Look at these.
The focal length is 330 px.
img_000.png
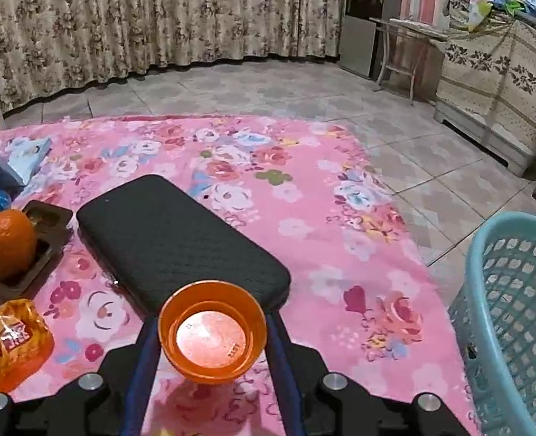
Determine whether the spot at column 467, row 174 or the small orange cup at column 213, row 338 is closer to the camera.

Should be the small orange cup at column 213, row 338.

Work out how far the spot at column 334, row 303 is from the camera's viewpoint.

The depth is 0.187m.

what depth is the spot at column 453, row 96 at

Depth: 1.718m.

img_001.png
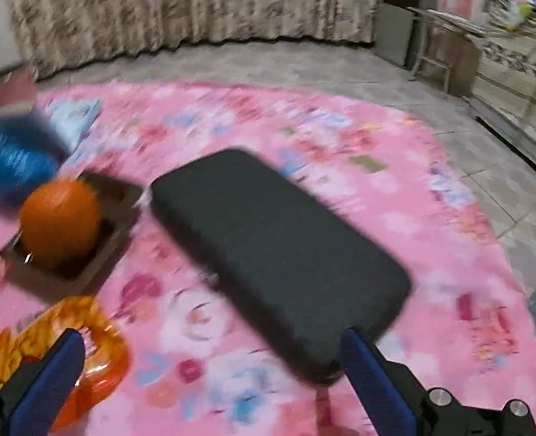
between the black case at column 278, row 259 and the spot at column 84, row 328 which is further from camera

The black case at column 278, row 259, it's more distant.

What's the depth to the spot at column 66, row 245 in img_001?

Depth: 0.138m.

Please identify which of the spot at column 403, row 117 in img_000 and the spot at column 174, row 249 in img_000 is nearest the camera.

The spot at column 174, row 249 in img_000, by the look of it.

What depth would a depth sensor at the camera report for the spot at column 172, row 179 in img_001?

Roughly 0.194m from the viewpoint.

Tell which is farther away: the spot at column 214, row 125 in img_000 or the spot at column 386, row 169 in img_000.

The spot at column 386, row 169 in img_000 is deeper.

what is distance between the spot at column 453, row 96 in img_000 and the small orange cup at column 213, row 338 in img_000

~2.176m

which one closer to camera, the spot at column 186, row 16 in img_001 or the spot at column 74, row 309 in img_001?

Going with the spot at column 74, row 309 in img_001.

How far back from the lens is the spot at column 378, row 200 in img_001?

The camera is 0.217m from the spot at column 378, row 200 in img_001.

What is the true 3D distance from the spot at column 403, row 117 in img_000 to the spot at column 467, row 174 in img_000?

About 0.617m apart.

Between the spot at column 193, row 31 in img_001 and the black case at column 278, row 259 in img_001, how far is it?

Straight line: 2.335m.

